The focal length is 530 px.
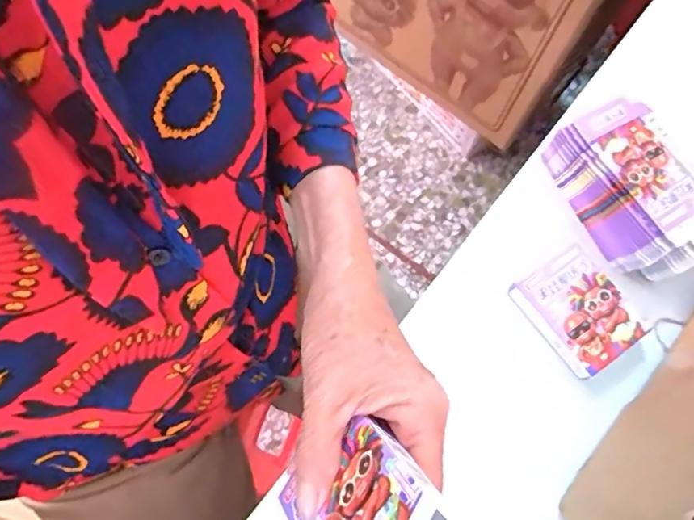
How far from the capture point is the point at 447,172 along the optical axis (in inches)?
47.30

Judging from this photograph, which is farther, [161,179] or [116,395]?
[116,395]

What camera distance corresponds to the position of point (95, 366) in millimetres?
267

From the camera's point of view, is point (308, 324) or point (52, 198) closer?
point (52, 198)

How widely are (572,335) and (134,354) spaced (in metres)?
0.319

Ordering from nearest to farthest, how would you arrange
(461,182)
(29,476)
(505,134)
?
1. (29,476)
2. (505,134)
3. (461,182)

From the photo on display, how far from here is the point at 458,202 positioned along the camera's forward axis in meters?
1.176

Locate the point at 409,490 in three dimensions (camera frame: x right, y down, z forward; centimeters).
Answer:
(2.3, 8.6, 19.8)

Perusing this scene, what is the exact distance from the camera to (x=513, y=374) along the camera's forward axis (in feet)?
1.604

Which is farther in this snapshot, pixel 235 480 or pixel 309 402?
pixel 235 480

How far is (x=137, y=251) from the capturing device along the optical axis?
0.254 m

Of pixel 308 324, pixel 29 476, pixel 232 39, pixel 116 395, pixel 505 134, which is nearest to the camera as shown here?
pixel 232 39

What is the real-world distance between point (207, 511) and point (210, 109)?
0.403 m

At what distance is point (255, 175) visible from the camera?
29.1 cm

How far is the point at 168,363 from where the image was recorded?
30.0 centimetres

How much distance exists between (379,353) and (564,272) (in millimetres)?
240

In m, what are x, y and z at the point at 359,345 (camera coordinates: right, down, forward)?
(0.006, 0.040, 0.250)

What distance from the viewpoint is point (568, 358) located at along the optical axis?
0.418m

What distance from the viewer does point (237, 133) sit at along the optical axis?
26.2 cm

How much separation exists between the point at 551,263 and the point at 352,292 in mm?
232

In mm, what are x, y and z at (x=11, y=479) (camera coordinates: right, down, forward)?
(-214, 140, 330)

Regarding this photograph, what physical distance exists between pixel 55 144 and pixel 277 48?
16.6 centimetres

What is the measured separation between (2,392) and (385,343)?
6.72 inches
